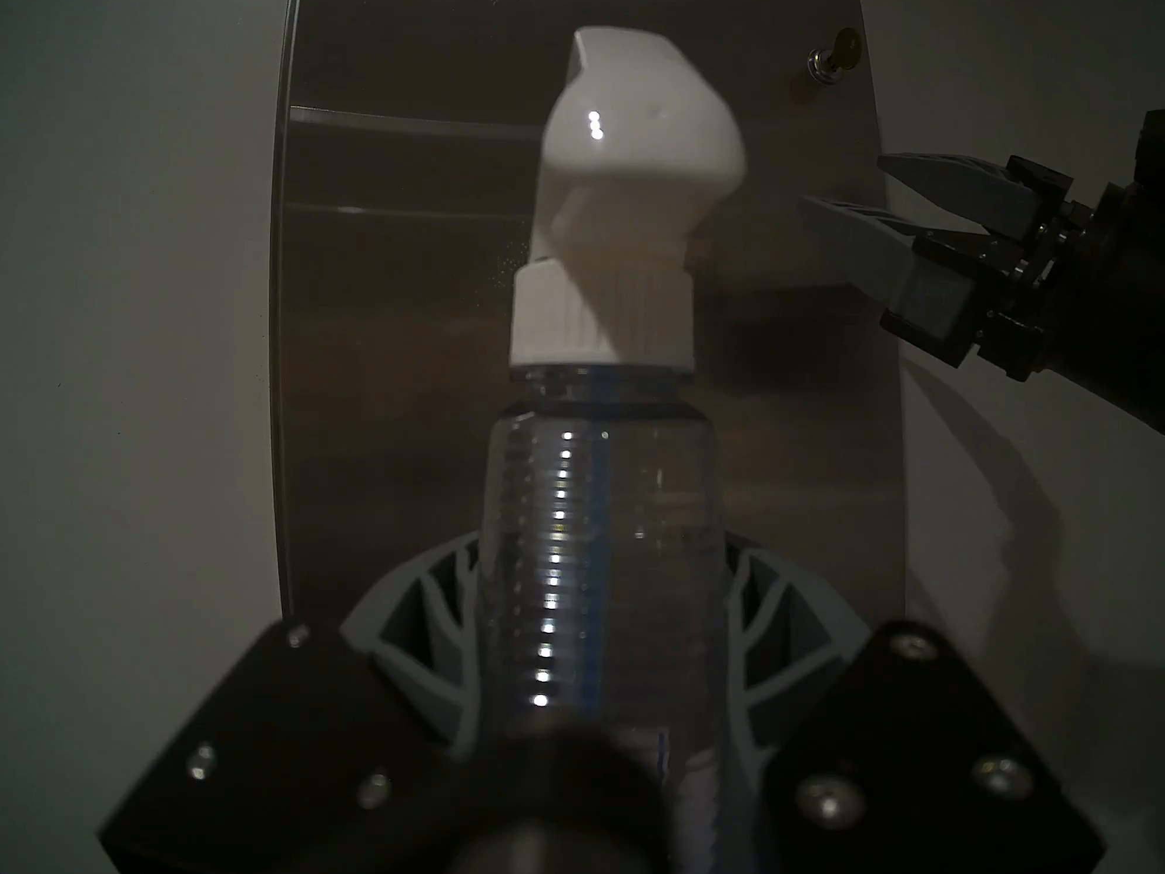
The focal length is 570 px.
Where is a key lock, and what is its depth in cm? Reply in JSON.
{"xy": [831, 63], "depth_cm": 28.9}
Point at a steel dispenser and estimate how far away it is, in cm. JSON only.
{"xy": [396, 196], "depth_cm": 24.1}
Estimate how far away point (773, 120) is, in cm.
28.8
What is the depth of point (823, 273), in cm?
29.2
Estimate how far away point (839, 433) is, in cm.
29.1
